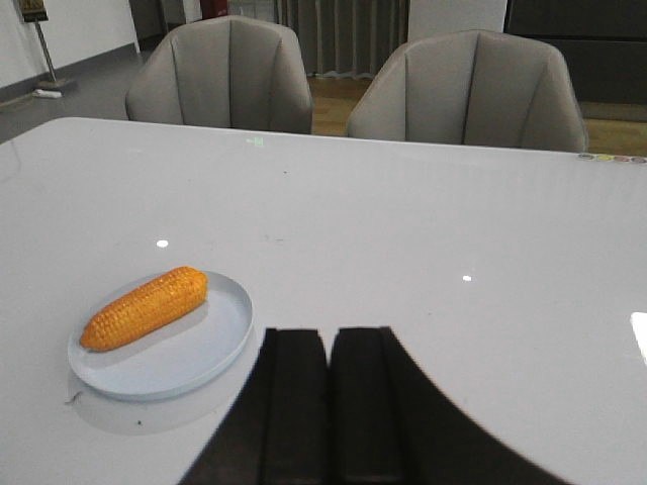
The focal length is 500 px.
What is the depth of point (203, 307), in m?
0.565
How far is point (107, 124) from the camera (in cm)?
110.4
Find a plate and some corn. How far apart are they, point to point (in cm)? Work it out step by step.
Plate: at (172, 361), depth ≈ 49.6 cm
Corn: at (165, 298), depth ≈ 53.1 cm
Offset in the image plane ≈ 6.0 cm
Depth offset = 53.1 - 49.6 = 3.5 cm
Straight-line distance = √(offset in the image plane² + depth offset²) = √(6.0² + 3.5²) = 6.9 cm
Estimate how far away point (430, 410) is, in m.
0.083
